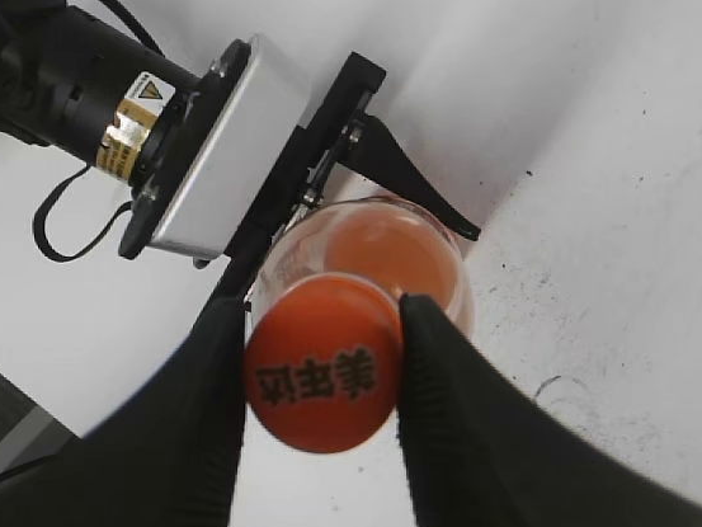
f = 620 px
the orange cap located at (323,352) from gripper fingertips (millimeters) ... 15
